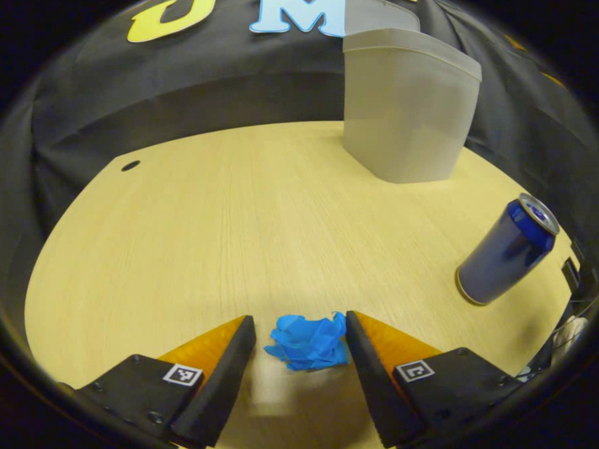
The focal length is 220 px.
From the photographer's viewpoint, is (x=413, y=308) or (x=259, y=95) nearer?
(x=413, y=308)

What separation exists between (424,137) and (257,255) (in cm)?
29.3

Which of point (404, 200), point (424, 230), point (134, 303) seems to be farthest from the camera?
point (404, 200)

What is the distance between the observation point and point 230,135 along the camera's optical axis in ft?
1.69

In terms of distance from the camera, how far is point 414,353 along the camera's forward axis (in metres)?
0.07

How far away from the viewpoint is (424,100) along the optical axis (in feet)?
0.68

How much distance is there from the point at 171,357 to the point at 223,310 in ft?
0.28

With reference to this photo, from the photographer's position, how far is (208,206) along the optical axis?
0.27 meters

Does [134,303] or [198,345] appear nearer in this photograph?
[198,345]

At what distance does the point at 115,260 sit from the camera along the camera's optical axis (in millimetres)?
188

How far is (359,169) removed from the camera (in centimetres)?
35.0

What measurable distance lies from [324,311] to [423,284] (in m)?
0.10

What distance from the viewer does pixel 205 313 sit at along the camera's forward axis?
0.503 ft

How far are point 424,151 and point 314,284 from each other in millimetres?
276

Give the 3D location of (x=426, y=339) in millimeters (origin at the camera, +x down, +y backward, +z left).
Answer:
(108, -131, -107)

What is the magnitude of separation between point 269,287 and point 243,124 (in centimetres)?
62.6

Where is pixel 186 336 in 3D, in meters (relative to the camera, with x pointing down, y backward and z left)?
(0.104, -0.134, 0.091)

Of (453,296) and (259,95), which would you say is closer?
(453,296)

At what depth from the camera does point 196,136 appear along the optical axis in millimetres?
555

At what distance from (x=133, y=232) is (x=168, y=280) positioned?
0.12 metres

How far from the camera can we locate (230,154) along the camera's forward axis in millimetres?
403

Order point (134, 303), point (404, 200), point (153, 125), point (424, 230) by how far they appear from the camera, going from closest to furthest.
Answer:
point (134, 303) < point (424, 230) < point (404, 200) < point (153, 125)

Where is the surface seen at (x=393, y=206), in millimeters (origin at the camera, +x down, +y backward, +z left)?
(-27, -268, -127)
